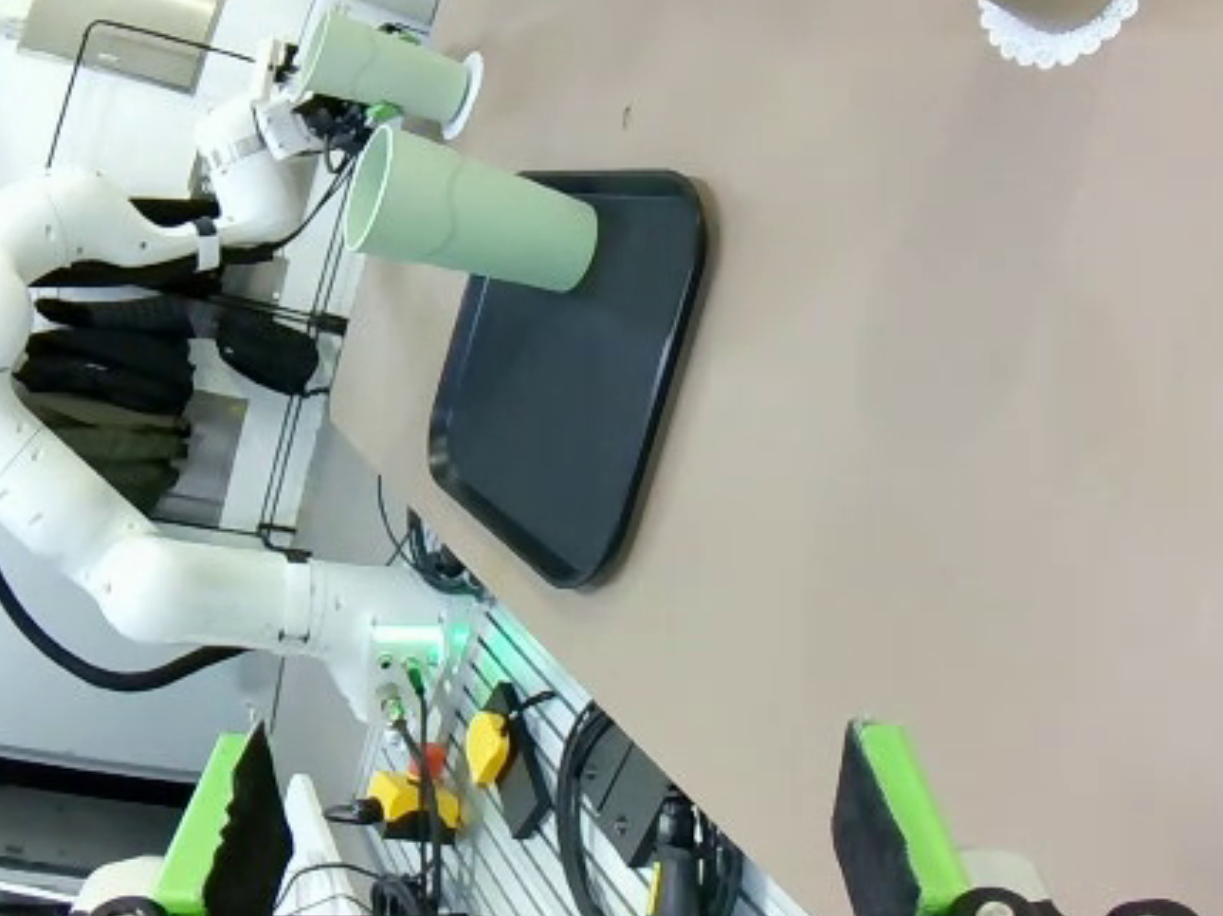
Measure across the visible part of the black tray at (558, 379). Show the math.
True size ≈ 26.4 cm
Opposite edges: (508, 544), (617, 173)
Size in pixels = sqrt((617 - 508)^2 + (544 - 173)^2) = 387 px
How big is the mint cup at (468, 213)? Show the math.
True size ≈ 17.1 cm
Opposite edges: (354, 181), (592, 249)
Size in pixels = sqrt((592 - 354)^2 + (249 - 181)^2) = 248 px
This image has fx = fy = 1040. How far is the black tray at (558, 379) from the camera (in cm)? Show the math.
Distance = focal length * true size / size in pixels = 1040 * 26.4 / 387 = 70.9 cm
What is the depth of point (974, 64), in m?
0.410
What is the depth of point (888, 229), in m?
0.448
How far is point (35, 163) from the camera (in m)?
3.883
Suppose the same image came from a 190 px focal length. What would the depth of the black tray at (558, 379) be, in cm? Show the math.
Distance = focal length * true size / size in pixels = 190 * 26.4 / 387 = 13.0 cm
